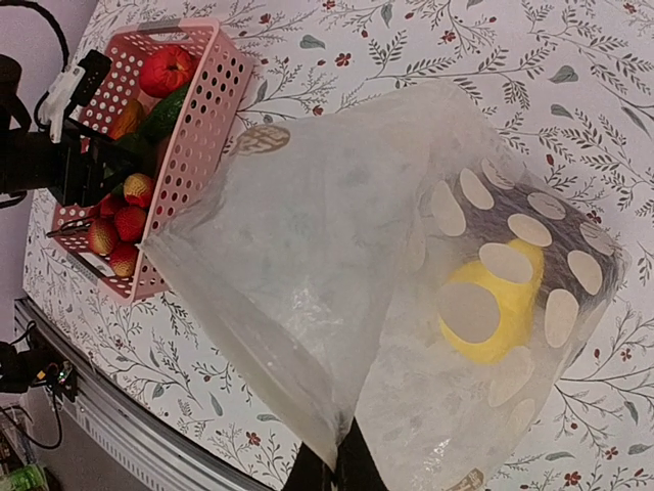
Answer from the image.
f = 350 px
Q: Could you estimate how far the spot at pixel x=611, y=183 is from the camera?
A: about 231 mm
Q: the depth at the spot at pixel x=284, y=474?
A: about 326 mm
Q: Need depth of the spot at pixel x=174, y=422 from the camera.
A: about 380 mm
Q: Guess how far the spot at pixel x=134, y=455 is from the lens.
A: about 411 mm
Q: farther from camera: the spot at pixel x=471, y=77 or the spot at pixel x=153, y=428?
A: the spot at pixel x=153, y=428
